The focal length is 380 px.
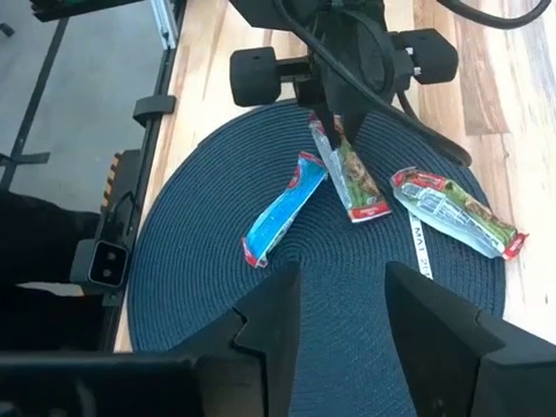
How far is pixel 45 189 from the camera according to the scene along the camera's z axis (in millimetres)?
1748

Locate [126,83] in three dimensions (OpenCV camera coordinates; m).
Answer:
(-0.707, -0.587, 1.833)

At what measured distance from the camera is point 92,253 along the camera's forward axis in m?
0.39

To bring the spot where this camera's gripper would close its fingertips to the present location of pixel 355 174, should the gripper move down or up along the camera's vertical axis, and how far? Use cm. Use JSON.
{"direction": "up", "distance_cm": 5.2}

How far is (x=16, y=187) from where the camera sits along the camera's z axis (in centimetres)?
181.0

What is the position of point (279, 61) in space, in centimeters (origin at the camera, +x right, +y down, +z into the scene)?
(0.2, -12.1, 31.1)

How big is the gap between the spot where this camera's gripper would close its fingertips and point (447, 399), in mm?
46

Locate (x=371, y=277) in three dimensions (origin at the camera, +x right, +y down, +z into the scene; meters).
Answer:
(0.087, 0.064, 0.342)

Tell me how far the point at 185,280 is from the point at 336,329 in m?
0.17

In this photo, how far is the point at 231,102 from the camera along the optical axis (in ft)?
1.55

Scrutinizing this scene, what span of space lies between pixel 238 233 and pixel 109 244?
13.5 centimetres

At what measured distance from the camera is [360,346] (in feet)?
1.06

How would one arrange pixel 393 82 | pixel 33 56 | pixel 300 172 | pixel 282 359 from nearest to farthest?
pixel 282 359 < pixel 393 82 < pixel 300 172 < pixel 33 56

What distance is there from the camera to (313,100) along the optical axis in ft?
1.03

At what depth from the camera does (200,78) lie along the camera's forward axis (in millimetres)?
506

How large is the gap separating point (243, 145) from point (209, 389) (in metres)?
0.42

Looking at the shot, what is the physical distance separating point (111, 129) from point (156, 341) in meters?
1.57

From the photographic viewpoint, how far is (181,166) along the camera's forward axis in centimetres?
46.1

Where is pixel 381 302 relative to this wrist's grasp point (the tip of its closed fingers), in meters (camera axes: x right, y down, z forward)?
(0.074, 0.066, 0.223)

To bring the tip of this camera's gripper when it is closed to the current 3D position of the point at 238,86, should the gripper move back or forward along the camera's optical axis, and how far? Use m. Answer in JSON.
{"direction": "forward", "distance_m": 0.187}

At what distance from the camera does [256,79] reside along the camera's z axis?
0.29 metres

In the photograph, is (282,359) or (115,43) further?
(115,43)

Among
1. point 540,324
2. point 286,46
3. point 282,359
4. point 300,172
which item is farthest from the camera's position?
point 286,46

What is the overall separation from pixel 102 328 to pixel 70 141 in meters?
1.65

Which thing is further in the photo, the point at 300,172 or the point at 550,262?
the point at 300,172

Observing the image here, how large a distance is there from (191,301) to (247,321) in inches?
13.50

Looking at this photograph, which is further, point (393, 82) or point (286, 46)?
point (286, 46)
